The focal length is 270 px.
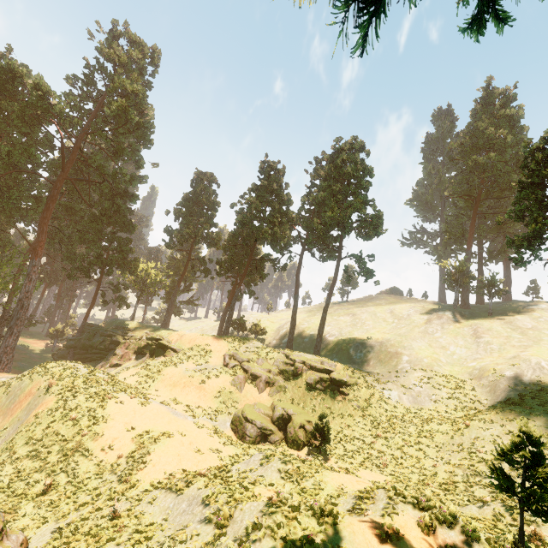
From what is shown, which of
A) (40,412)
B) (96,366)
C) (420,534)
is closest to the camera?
(420,534)

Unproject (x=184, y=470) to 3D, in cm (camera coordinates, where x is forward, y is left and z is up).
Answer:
(1666, 544, -1195)

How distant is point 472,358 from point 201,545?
3793 cm

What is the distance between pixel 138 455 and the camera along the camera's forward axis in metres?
17.4

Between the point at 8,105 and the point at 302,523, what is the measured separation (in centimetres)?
5491

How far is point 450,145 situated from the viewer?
56.9 meters

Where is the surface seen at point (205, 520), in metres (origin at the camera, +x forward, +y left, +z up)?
(9.98, 2.51, -8.96)

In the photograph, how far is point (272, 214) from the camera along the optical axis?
139 feet

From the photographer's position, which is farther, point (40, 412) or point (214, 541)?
point (40, 412)

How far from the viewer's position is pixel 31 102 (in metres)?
33.5

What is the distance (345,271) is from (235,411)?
27075mm

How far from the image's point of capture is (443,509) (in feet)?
29.8

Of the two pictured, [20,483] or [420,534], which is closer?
[420,534]

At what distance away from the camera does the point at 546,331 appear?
123 feet

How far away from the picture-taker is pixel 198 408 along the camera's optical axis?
26.6 m

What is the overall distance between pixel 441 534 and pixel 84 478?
18.4m

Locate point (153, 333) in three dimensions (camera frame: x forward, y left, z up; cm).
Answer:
(4094, 1797, -889)

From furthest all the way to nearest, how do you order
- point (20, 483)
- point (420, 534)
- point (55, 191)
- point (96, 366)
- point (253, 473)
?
point (96, 366), point (55, 191), point (20, 483), point (253, 473), point (420, 534)

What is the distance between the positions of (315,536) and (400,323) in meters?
46.7

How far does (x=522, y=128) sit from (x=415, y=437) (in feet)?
213

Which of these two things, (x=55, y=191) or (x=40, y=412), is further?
(x=55, y=191)

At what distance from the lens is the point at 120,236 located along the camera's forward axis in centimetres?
4459

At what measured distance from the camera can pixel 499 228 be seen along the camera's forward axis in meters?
59.1
